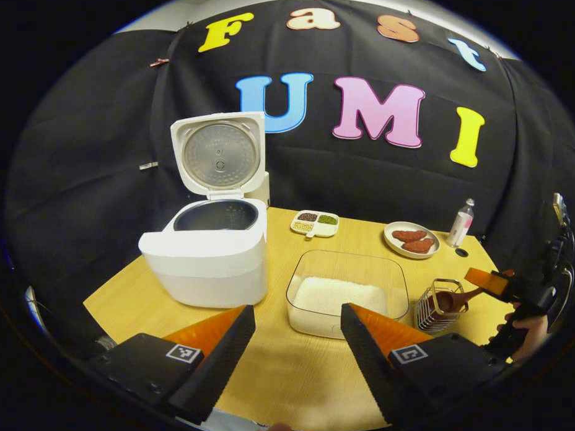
Who is nearer to the camera, the point at (434, 140) or the point at (285, 197)?
A: the point at (285, 197)
B: the point at (434, 140)
B
How far away does the point at (342, 241) sit from the point where this was shot?
A: 28.9 cm
B: 13.8 cm
C: 60.2 cm
D: 125.7 cm
C
Estimate the true distance between the point at (144, 293) and the point at (434, 140).
A: 193.3 cm
B: 62.5 cm
C: 109.9 cm
C
Depth of the point at (209, 101) from the viewer?
A: 73.3 cm
B: 193.6 cm
C: 314.6 cm
D: 119.1 cm
A
So which is further, the point at (358, 121) or the point at (144, 293)?
A: the point at (358, 121)
B: the point at (144, 293)
A
What is the depth value of the point at (237, 345)?
A: 9.8 cm
B: 5.7 cm
C: 3.4 cm
A
Taking depth into account, what's the distance between the point at (237, 345) and the point at (209, 101)?
A: 100.3 cm
B: 151.1 cm
A
